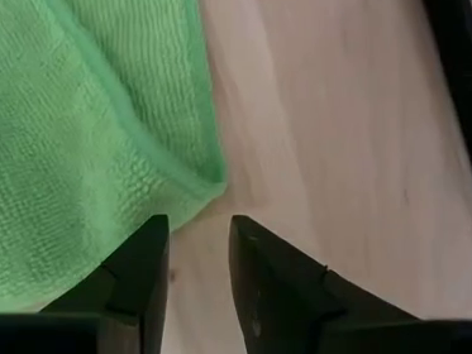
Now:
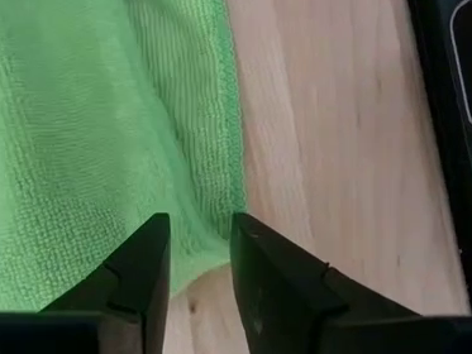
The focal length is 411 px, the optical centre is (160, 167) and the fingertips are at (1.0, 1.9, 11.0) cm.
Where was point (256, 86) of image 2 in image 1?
[221, 12]
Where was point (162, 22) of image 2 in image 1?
out of view
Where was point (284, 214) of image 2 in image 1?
[267, 154]
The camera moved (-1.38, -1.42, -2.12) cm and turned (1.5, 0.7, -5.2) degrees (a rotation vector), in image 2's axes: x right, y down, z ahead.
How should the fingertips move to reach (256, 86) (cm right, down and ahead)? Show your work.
In image 1: (221, 12)
Lens distortion: small
Without the rotation = (221, 12) rotated by (-1.5, -0.7, 5.2) degrees = (228, 30)
Shift in y = 30 - 86 = -56 px
Pixels from centre = 30 - 167 = -137 px
Depth = (focal length * move down - pixels from centre * move ahead) / shift = (411 * (-1.42) - (-137) * (-2.12)) / (-56) = (-583.62 - 290.44) / (-56) = -874.06 / (-56) = 15.6 cm
Right of the camera = (x - centre x) * depth / focal length = (256 - 160) * 15.6 / 411 = 3.6 cm
Down from the camera = (y - centre y) * depth / focal length = (86 - 167) * 15.6 / 411 = -3.1 cm
Offset = (right, down, depth) - fingertips = (3.6, -3.1, 15.6) - (1.0, 1.9, 11.0) = (2.6, -5.0, 4.6) cm
Between the fingers? no
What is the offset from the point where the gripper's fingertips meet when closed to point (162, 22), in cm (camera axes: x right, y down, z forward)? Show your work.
In image 1: out of view, so can't triangulate
Depth: about 15.9 cm
Right of the camera = (x - centre x) * depth / focal length = (162 - 160) * 15.9 / 411 = 0.1 cm
Down from the camera = (y - centre y) * depth / focal length = (22 - 167) * 15.9 / 411 = -5.6 cm
Offset = (right, down, depth) - fingertips = (0.1, -5.6, 15.9) - (1.0, 1.9, 11.0) = (-0.9, -7.5, 4.9) cm
Between the fingers? no
